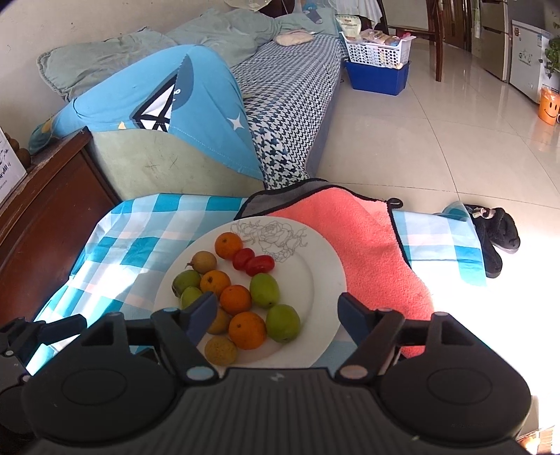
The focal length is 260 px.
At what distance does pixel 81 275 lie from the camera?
1.156ft

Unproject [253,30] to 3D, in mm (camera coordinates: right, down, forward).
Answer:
(-133, -1187, 1169)

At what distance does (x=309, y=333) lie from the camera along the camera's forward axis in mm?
209

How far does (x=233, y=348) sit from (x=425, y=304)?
0.536 feet

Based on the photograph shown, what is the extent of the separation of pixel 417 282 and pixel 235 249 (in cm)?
18.7

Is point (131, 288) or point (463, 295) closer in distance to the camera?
point (463, 295)

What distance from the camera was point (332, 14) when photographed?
116.3cm

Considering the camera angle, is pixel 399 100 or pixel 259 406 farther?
pixel 399 100

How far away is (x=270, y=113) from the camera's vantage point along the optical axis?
0.483 metres

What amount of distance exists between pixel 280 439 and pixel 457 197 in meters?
0.916

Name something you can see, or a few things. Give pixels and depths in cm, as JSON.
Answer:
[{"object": "coral towel", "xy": [368, 252], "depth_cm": 23.5}, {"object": "green fruit", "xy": [282, 322], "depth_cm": 20.3}, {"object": "sofa", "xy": [280, 105], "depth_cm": 53.0}, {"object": "orange", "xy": [247, 330], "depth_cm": 20.3}, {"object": "plate", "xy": [322, 280], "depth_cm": 24.1}]

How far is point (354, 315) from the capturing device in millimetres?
107

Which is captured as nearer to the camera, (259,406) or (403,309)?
(259,406)

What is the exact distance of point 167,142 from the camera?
34.5cm

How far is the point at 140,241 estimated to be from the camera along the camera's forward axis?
36.8cm

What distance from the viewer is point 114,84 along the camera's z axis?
284 mm

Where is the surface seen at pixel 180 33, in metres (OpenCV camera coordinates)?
(-0.403, -0.847, 0.795)

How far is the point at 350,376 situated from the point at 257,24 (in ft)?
5.812
